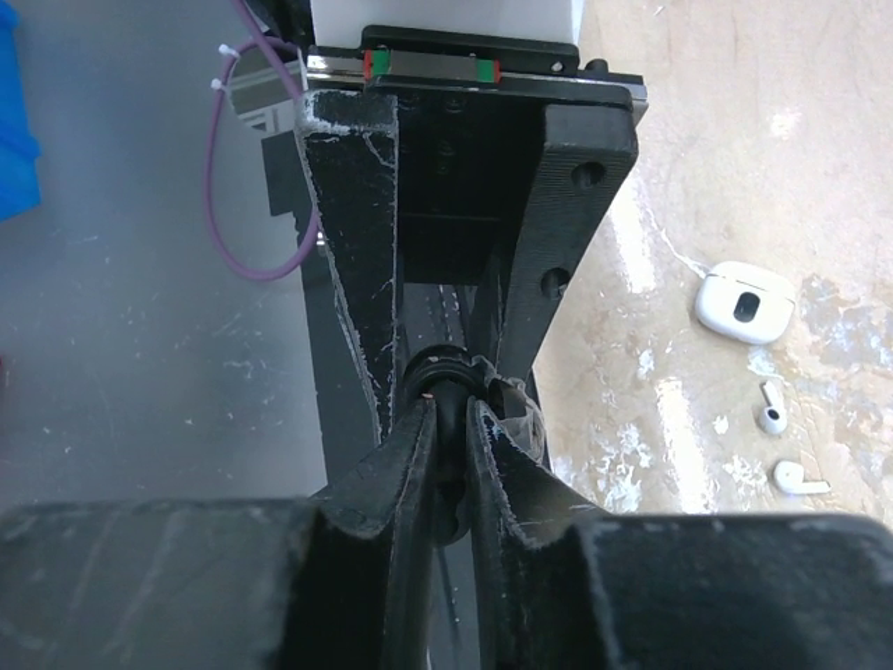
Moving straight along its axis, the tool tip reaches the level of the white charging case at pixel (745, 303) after 14 centimetres.
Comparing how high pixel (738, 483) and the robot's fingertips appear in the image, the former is lower.
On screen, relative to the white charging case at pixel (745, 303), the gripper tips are lower.
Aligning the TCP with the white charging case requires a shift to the right.
